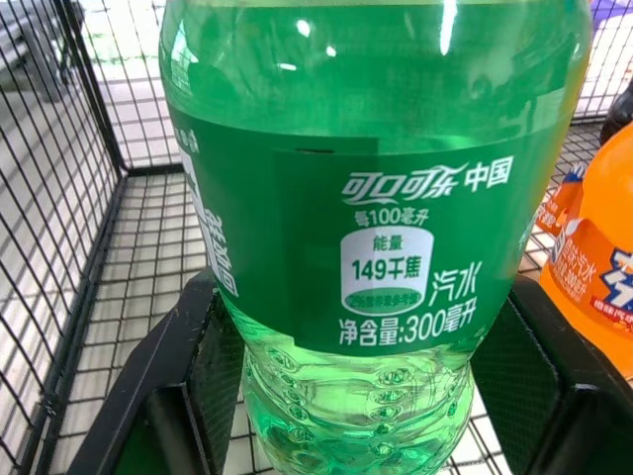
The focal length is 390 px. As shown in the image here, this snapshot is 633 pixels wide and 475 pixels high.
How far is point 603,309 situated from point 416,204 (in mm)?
118

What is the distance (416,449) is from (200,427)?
0.04 meters

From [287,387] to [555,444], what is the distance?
45 mm

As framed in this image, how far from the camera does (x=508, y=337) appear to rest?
0.234ft

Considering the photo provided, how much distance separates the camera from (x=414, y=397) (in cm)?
7.1

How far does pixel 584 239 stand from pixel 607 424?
0.09m

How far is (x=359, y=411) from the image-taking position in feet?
0.23

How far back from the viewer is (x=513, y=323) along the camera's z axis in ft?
0.23

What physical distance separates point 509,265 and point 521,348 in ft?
0.06

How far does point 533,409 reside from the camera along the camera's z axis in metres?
0.07

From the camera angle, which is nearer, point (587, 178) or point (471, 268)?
point (471, 268)

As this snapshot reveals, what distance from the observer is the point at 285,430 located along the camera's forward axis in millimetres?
81

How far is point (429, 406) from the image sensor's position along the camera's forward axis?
0.243 ft

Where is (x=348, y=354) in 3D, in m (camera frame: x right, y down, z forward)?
(0.005, 0.018, 0.062)

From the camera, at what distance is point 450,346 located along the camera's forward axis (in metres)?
0.07

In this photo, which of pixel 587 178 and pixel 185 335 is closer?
pixel 185 335

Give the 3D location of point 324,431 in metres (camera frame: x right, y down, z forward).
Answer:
(0.002, 0.037, 0.076)

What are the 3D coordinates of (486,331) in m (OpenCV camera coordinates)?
(0.031, 0.016, 0.070)

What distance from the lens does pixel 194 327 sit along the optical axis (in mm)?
66

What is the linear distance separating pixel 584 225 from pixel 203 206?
124 mm
